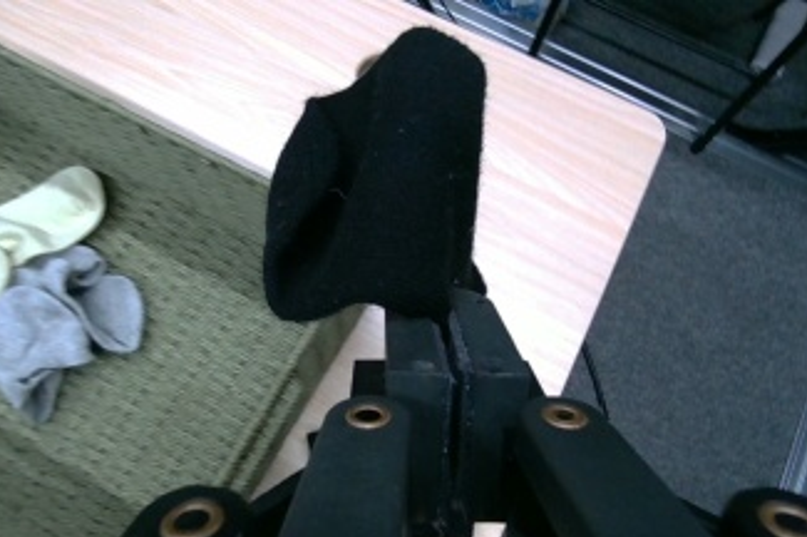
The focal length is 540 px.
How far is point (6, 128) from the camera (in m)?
0.45
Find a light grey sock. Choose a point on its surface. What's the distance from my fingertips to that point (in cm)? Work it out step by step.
Where the fingertips would meet: at (428, 339), depth ≈ 11.2 cm
Light grey sock: at (31, 341), depth ≈ 37.3 cm
Ahead = object depth - fingertip depth = 37.3 - 11.2 = 26.1 cm
Right of the fingertips ≈ -25.6 cm
Down from the fingertips ≈ 2.1 cm
Distance = √(ahead² + right² + down²) = √(26.1² + (-25.6)² + 2.1²) = 36.6 cm
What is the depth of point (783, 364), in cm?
104.7
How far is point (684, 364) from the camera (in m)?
1.04
